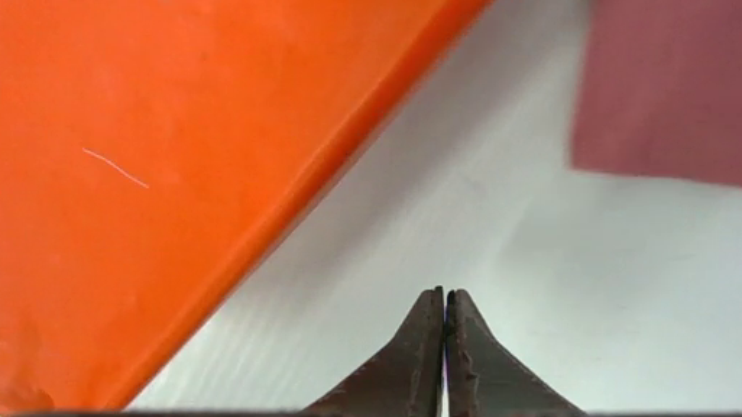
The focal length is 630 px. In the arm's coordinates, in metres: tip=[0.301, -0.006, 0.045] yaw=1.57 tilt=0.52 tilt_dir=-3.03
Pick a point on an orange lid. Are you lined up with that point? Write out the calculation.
Orange lid: at (135, 48)
Spot straight below the gripper: (452, 240)
Error right in the image ≈ -0.053 m
Error up in the image ≈ 0.060 m
Image right, in the arm's axes = (cos(yaw), sin(yaw)) = (cos(1.57), sin(1.57)) = (0.001, 1.000)
Image up, in the arm's axes = (-sin(yaw), cos(yaw)) = (-1.000, 0.001)
Move = error right × image right + error up × image up = -0.053 × (0.001, 1.000) + 0.060 × (-1.000, 0.001) = (-0.060, -0.053) m
Target = tip + move = (0.301, -0.006) + (-0.060, -0.053) = (0.241, -0.059) m
Length of the move = √((-0.060)² + (-0.053)²) = 0.080 m
Lined up (within 0.02 m)? 0.080 ≥ 0.02, so no
